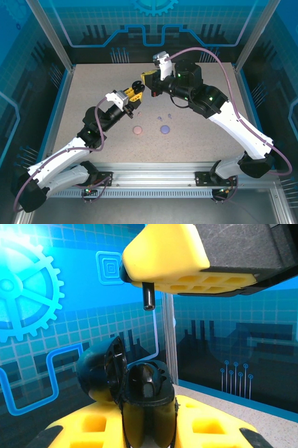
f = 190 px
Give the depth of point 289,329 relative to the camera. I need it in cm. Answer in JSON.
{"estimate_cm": 60.3}
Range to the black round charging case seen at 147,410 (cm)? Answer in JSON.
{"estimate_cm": 6.8}
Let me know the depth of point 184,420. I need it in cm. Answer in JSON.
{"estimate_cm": 6.9}
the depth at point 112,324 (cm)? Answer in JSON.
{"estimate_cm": 72.1}
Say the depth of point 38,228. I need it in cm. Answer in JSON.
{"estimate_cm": 52.3}
